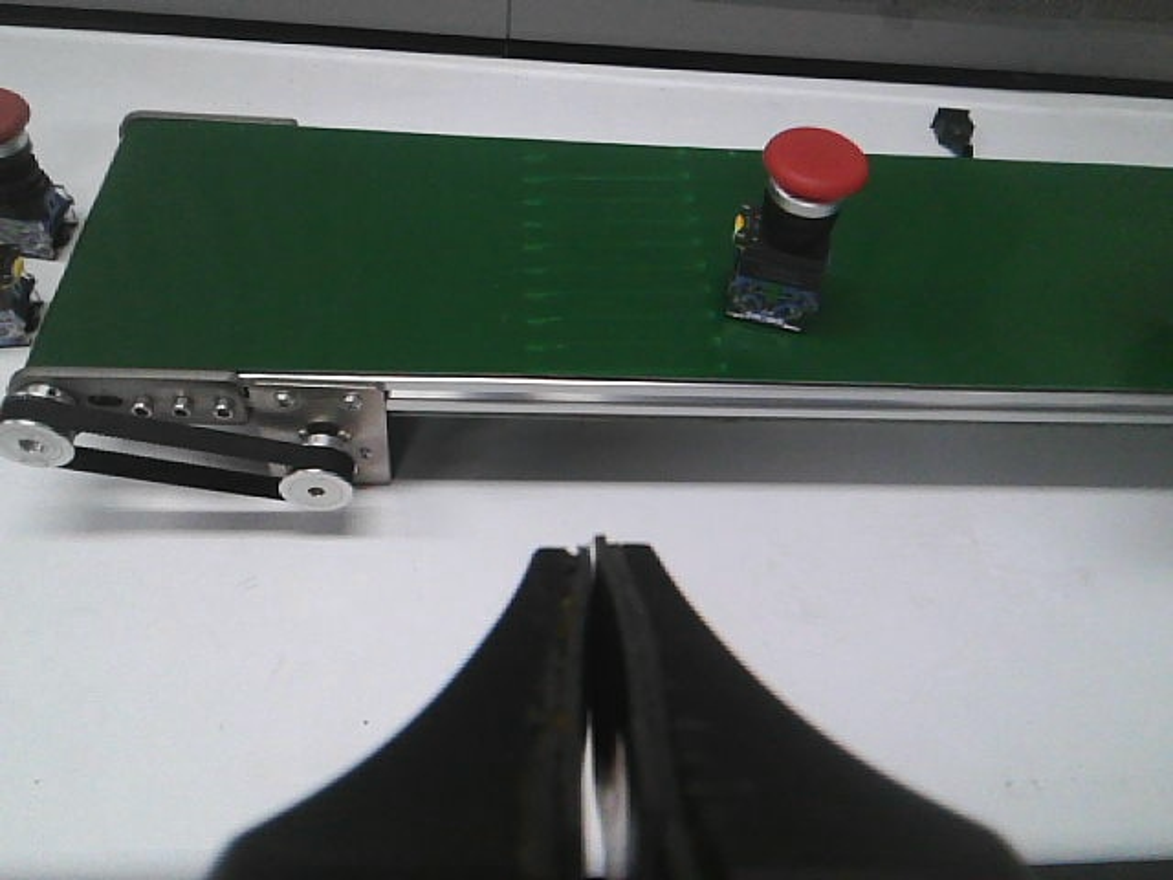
How wide is the red button at [812, 164], so I know how far to open the claw, in millimeters? No need to be exact.
39 mm
what is distance of the green conveyor belt to the camera
In millimeters, please. No need to be exact.
373 mm
depth of the red button at [812, 164]
In millimeters, please. No need to be exact.
335 mm
